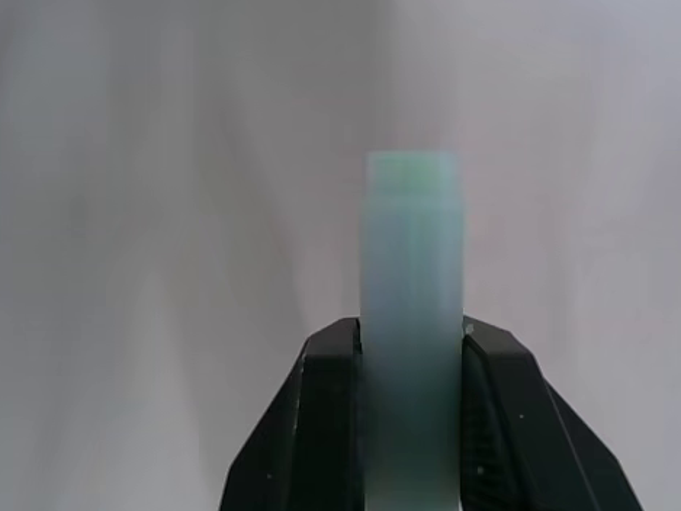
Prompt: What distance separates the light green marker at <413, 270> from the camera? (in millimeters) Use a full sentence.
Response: The light green marker at <413, 270> lies at roughly 79 mm from the camera.

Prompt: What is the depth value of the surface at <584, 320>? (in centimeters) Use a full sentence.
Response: The range from the camera to the surface at <584, 320> is 13.0 cm.

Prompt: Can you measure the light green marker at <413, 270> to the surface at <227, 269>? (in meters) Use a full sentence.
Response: The 3D distance between the light green marker at <413, 270> and the surface at <227, 269> comes to 0.070 m.

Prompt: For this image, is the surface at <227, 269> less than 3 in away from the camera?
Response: nope

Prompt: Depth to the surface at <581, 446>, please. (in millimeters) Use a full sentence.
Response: In camera coordinates, the surface at <581, 446> has a depth of 61 mm.

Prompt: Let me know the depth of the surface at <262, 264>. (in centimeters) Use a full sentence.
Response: From the viewpoint of this photo, the surface at <262, 264> is 13.8 cm away.

